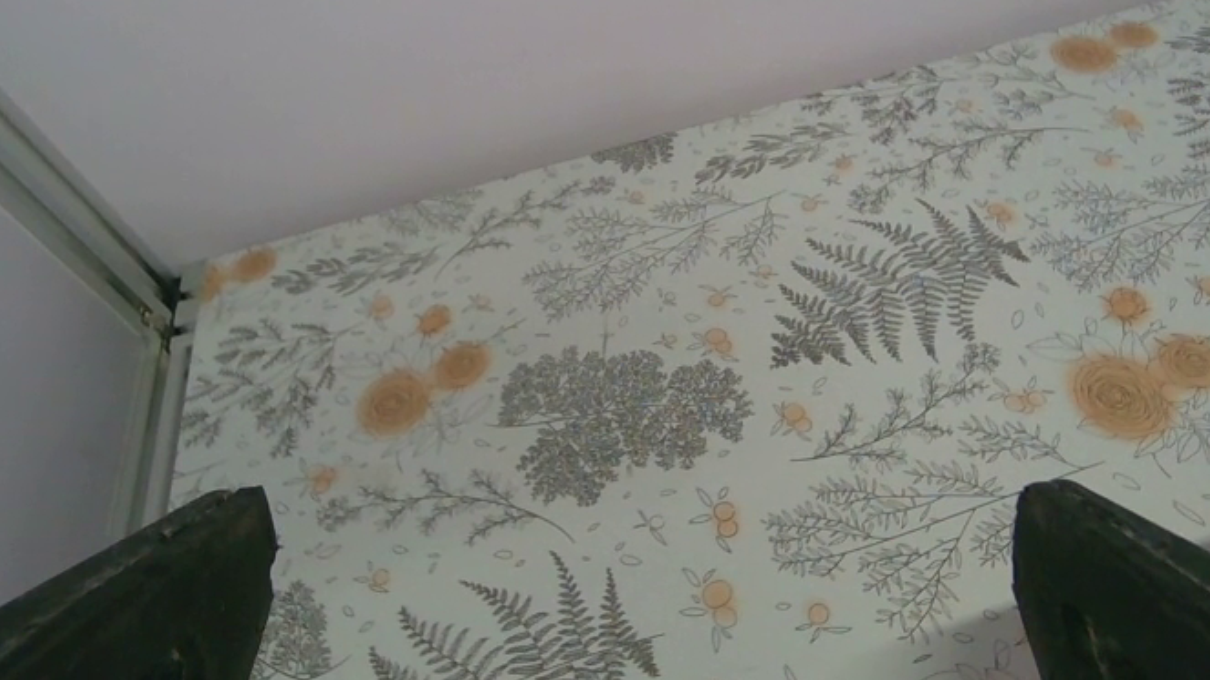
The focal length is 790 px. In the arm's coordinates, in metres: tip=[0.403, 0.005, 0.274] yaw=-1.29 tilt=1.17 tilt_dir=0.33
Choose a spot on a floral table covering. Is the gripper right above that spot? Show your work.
Floral table covering: pixel (645, 401)
Where the gripper would land: below the picture
Error right in the picture ≈ -0.029 m
Error up in the picture ≈ 0.174 m
Picture right, in the arm's axes = (cos(yaw), sin(yaw)) = (cos(-1.29), sin(-1.29)) = (0.277, -0.961)
Picture up, in the arm's axes = (-sin(yaw), cos(yaw)) = (0.961, 0.277)
Move = error right × picture right + error up × picture up = -0.029 × (0.277, -0.961) + 0.174 × (0.961, 0.277) = (0.159, 0.076) m
Goal = tip + move = (0.403, 0.005) + (0.159, 0.076) = (0.562, 0.081) m
Distance to move = √(0.159² + 0.076²) = 0.176 m
Lined up (within 0.02 m)? 0.176 ≥ 0.02, so no
